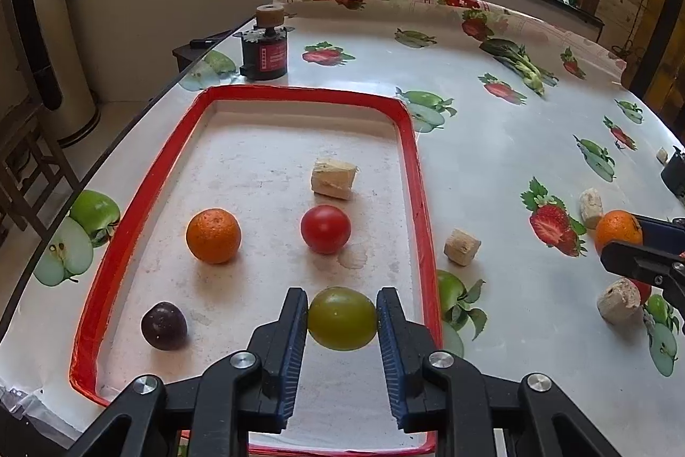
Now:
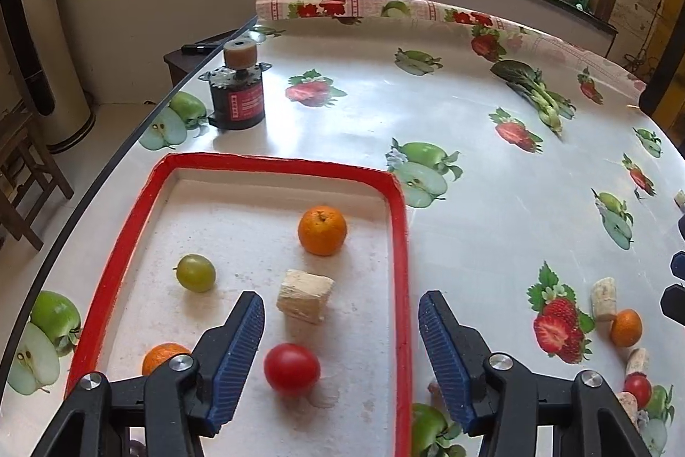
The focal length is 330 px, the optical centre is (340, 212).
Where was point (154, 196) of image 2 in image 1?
[197, 117]
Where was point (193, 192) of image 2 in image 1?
[228, 120]
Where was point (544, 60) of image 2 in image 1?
[529, 39]
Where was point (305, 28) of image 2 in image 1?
[316, 11]
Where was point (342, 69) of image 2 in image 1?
[350, 42]
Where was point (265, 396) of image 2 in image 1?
[299, 259]
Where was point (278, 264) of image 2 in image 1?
[307, 163]
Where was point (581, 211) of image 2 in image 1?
[563, 149]
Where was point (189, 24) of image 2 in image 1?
[195, 22]
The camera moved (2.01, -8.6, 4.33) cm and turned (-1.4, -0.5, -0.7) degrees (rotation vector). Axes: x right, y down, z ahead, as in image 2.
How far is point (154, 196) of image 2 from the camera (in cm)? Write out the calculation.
Match in image 1: (197, 117)
Lens distortion: too large to triangulate
Depth by eye ≈ 24.4 cm
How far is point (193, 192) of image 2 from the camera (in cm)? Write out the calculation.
Match in image 1: (228, 120)
Lens distortion: too large to triangulate
Depth by eye ≈ 26.7 cm
